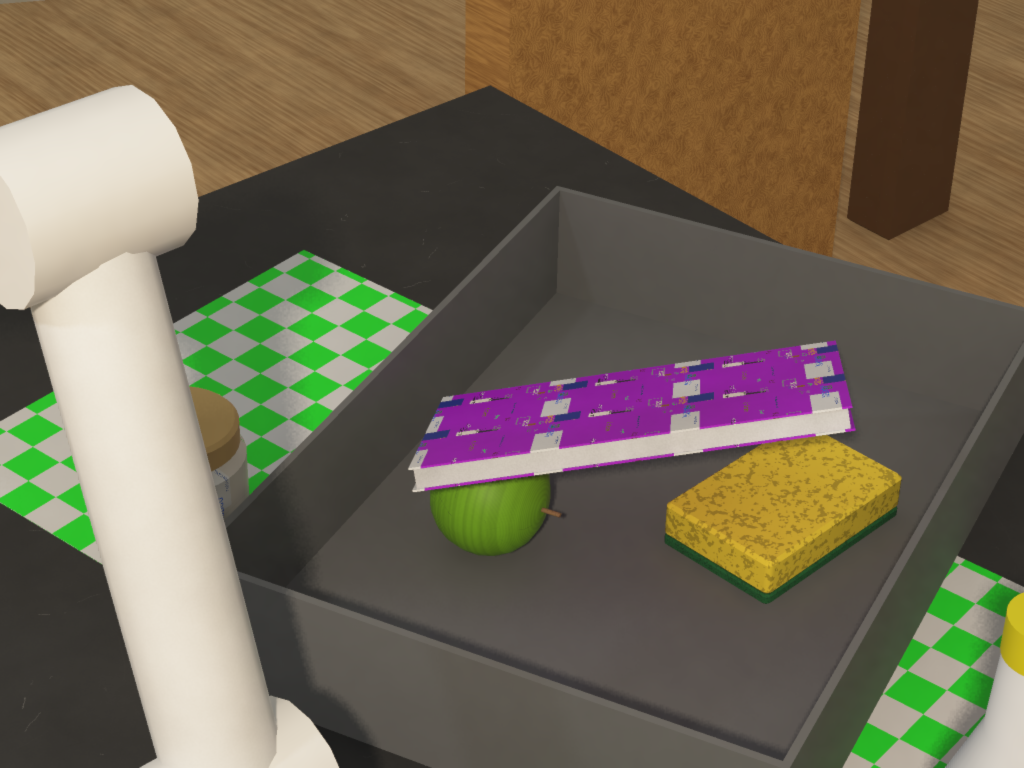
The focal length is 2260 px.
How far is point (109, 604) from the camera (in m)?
1.14
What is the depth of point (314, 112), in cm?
311.0
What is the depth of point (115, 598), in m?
0.85
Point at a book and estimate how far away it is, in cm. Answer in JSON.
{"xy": [635, 416], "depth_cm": 108.6}
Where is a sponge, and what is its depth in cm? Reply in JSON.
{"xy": [781, 513], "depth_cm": 116.3}
